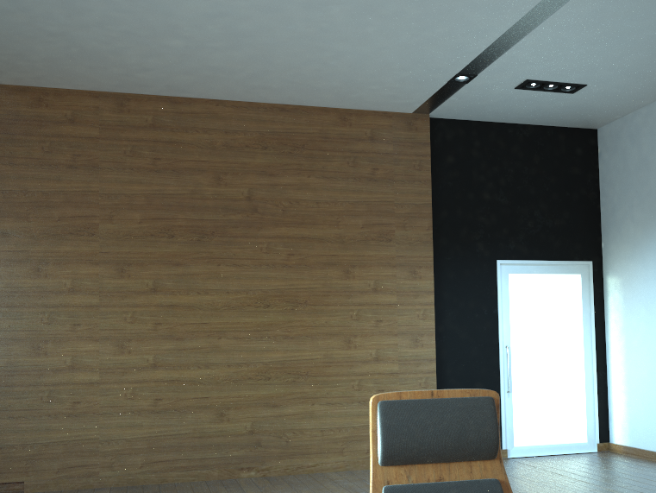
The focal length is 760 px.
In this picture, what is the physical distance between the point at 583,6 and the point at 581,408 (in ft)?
15.1

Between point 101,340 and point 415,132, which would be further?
point 415,132

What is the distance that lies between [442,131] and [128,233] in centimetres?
350

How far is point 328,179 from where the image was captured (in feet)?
26.0

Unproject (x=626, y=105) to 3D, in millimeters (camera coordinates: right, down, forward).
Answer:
(3141, -1478, 8014)

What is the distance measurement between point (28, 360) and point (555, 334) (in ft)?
17.9

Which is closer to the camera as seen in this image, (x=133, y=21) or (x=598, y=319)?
(x=133, y=21)

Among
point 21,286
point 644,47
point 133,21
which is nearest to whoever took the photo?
point 133,21

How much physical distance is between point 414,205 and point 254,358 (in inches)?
91.5

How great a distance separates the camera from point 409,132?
26.9 ft

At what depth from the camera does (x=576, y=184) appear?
872 cm

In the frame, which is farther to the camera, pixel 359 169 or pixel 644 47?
pixel 359 169

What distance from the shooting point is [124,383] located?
23.6 ft

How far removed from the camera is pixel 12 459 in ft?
22.5

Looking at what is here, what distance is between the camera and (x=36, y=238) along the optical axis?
23.5 feet

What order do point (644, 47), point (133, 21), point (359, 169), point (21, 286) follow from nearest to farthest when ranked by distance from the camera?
point (133, 21) → point (644, 47) → point (21, 286) → point (359, 169)

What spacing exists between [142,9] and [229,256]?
103 inches

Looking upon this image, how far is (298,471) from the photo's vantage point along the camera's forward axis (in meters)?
7.42

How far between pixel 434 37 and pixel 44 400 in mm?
4670

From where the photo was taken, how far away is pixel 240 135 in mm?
7754

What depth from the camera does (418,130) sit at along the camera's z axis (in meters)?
8.22

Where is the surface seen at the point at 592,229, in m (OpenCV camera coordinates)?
(3.05, -0.20, 8.70)

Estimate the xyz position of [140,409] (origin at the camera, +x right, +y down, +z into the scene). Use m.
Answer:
(-1.76, 1.53, 7.18)
